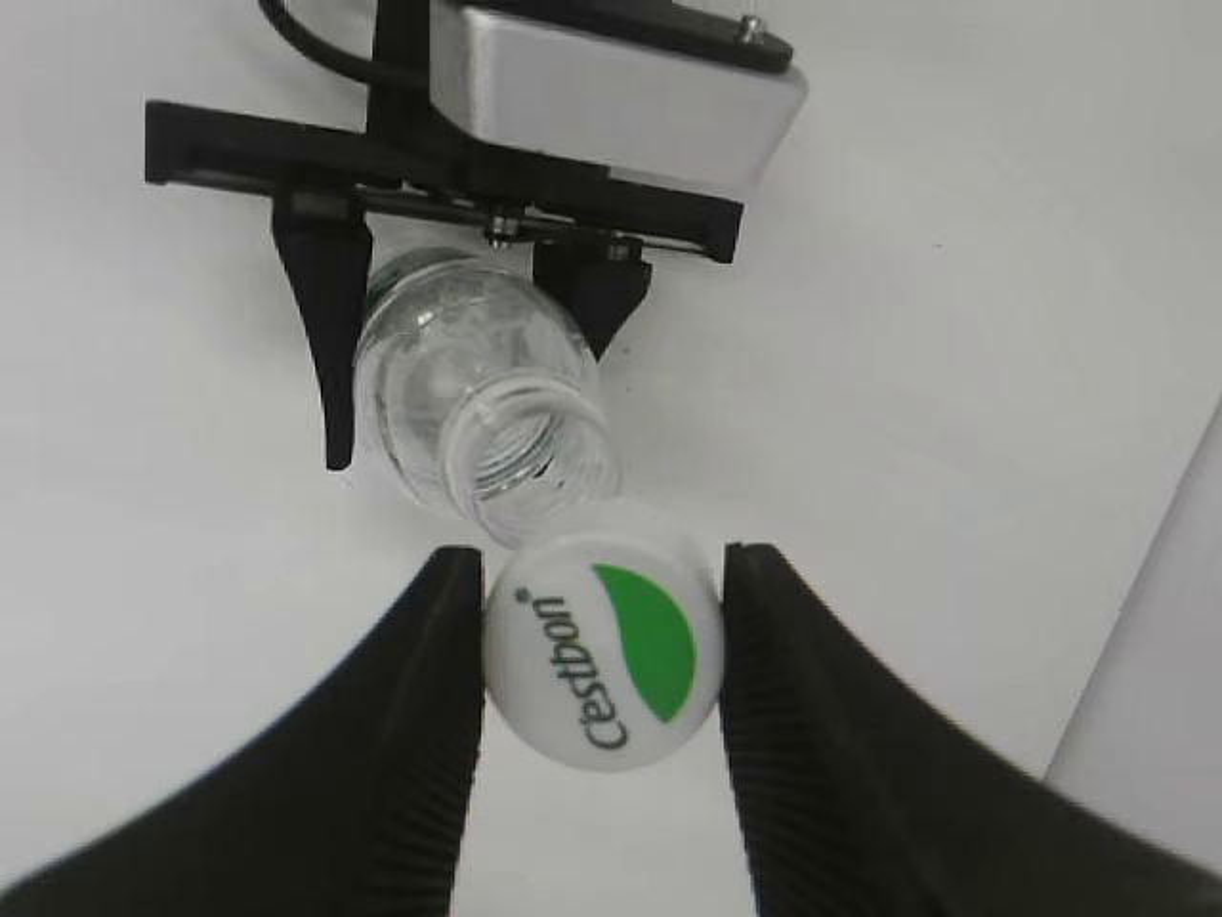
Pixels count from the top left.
Which of these two is further from the camera: the bottle seen at <482, 415>, the white cap?
A) the bottle
B) the white cap

A)

Tell me if the white cap would slide into a 5.7 cm opening without touching the sides.
A) Yes
B) No

A)

